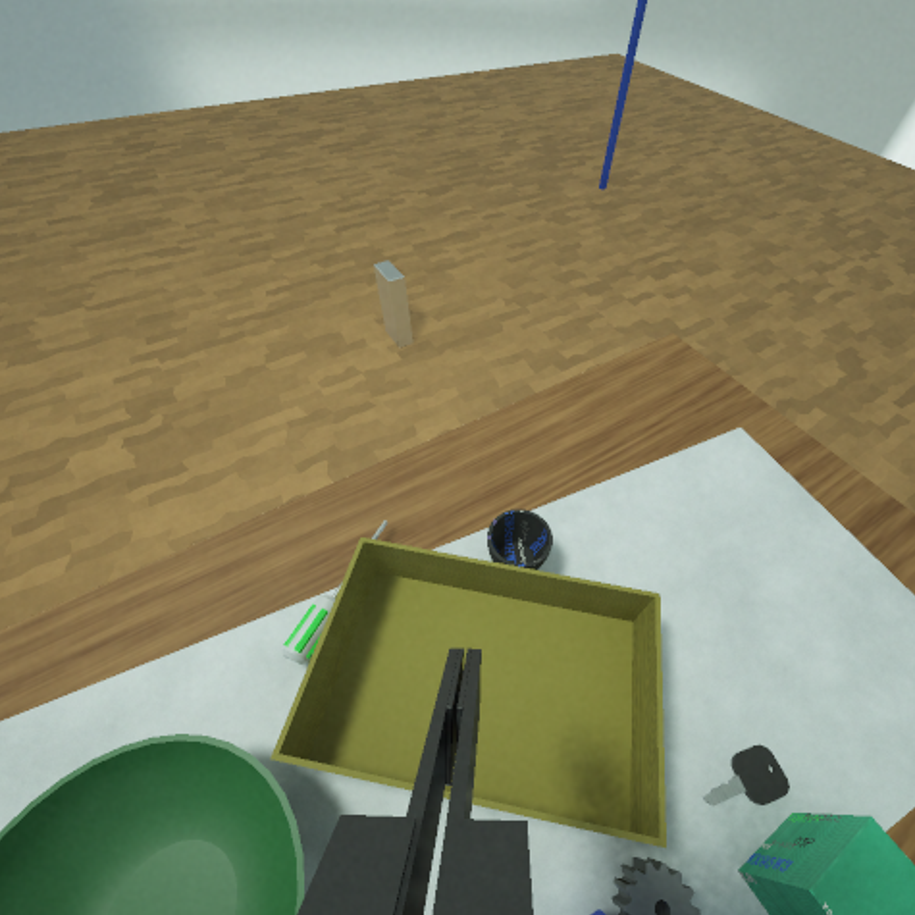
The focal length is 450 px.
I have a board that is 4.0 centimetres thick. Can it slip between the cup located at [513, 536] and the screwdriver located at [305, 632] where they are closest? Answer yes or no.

yes

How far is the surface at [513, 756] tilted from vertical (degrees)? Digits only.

90

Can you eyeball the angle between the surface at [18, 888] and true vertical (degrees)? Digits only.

35

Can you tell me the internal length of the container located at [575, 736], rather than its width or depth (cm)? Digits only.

18.8

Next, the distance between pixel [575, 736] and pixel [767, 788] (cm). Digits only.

11.4

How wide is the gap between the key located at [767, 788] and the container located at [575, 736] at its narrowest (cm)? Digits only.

4.0

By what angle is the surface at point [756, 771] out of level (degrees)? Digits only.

0

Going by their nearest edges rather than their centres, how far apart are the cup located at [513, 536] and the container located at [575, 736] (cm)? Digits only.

0.6

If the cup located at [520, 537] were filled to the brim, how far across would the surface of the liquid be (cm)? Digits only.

4.1

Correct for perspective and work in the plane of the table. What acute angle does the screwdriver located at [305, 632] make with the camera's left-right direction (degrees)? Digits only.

63

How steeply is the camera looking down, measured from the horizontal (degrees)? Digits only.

51

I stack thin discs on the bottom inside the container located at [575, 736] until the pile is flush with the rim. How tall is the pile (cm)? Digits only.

4.7

